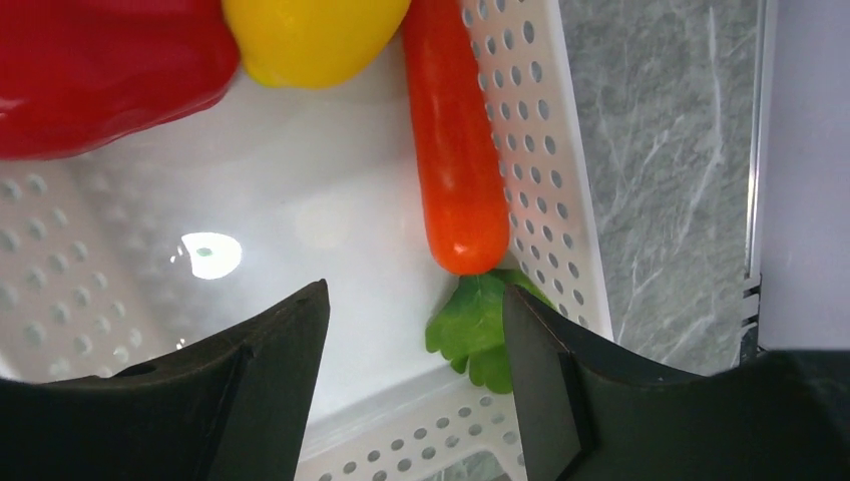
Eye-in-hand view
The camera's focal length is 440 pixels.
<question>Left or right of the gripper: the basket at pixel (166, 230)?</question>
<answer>Left.</answer>
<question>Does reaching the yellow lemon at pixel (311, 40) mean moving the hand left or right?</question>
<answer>Left.</answer>
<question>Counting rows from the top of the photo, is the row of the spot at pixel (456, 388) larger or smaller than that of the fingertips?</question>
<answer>Larger.</answer>
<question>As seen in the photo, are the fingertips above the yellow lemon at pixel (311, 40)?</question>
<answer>No.</answer>
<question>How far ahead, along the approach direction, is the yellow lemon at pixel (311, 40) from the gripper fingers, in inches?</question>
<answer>~2.9 in.</answer>
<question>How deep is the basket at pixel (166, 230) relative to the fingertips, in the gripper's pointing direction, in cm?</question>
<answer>~5.3 cm.</answer>
